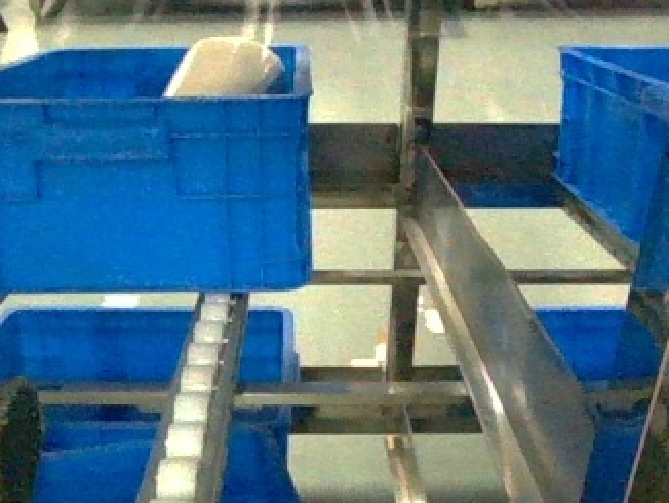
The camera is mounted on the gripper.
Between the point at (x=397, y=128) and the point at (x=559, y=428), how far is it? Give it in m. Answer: 0.629
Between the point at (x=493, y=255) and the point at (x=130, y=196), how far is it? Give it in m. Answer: 0.285
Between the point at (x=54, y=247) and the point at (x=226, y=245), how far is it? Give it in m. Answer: 0.137
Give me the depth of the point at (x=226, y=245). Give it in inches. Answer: 26.2
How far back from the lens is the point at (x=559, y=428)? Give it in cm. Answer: 48.9
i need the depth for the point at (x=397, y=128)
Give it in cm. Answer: 105.8
